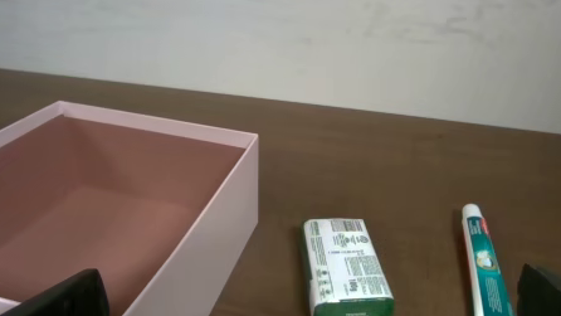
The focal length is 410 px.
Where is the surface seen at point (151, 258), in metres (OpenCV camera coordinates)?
(-0.105, 0.082, 0.342)

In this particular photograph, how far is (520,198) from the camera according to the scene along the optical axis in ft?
1.420

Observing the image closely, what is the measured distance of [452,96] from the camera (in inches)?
23.08

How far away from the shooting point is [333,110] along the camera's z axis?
61.7cm

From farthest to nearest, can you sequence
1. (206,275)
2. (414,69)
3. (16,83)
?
(16,83) > (414,69) > (206,275)

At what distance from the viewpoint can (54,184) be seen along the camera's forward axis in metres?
0.390

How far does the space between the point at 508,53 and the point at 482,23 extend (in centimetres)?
5.8

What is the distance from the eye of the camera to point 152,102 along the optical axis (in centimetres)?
61.7

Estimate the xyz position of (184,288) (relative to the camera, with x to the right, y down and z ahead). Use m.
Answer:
(-0.056, 0.077, 0.246)

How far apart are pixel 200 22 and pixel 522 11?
0.447 meters

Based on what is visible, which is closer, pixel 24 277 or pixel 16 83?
pixel 24 277

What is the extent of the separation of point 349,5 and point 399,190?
0.273m

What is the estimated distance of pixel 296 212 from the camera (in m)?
0.402

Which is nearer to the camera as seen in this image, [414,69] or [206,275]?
[206,275]

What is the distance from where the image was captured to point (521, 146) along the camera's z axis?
21.15 inches

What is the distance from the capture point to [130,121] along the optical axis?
0.369m

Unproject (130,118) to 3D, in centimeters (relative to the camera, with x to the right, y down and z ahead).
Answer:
(-13.3, -3.5, 36.9)

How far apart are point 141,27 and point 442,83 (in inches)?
18.11

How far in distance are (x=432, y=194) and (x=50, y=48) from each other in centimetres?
63.1

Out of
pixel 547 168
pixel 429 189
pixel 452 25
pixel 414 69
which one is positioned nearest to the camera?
pixel 429 189

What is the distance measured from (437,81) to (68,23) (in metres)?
0.574

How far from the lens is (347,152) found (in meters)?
0.506

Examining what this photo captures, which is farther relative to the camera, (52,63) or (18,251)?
(52,63)
